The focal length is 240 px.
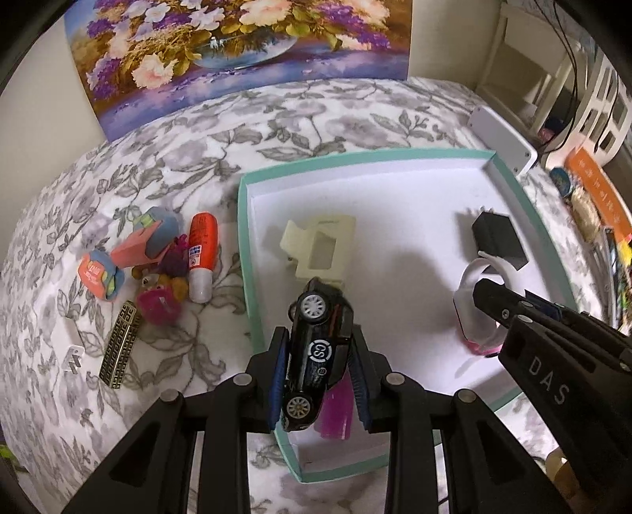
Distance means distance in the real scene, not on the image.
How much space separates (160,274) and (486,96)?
0.710 metres

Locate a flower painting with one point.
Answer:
(237, 47)

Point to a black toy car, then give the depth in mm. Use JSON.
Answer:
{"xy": [318, 340], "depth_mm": 99}

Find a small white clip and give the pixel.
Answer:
[73,358]

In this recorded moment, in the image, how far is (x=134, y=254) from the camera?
0.482 ft

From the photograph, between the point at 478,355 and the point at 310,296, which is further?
the point at 478,355

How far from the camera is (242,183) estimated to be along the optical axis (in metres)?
0.183

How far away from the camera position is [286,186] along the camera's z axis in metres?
0.211

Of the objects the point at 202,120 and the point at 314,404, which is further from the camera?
the point at 202,120

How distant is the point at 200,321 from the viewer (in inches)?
6.78

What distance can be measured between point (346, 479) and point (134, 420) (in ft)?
0.588

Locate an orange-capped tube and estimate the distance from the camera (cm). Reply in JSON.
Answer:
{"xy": [201, 257], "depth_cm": 17.3}

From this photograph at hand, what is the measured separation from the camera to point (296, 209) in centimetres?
20.5

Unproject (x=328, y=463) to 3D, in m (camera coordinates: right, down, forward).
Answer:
(0.009, 0.128, 0.125)

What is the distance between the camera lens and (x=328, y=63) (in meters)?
0.292

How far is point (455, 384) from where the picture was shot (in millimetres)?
146

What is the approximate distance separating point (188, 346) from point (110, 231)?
0.616ft

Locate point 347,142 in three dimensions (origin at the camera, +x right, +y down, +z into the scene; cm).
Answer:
(3.6, -14.5, 24.4)

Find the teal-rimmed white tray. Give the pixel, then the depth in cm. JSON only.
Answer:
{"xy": [242, 245], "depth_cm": 16.4}

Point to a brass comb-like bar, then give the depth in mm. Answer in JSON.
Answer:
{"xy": [120, 350], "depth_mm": 147}

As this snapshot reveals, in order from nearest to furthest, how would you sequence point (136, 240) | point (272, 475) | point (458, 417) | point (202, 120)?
point (458, 417) → point (272, 475) → point (136, 240) → point (202, 120)

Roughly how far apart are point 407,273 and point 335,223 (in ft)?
0.229

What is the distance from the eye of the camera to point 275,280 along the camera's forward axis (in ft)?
0.592
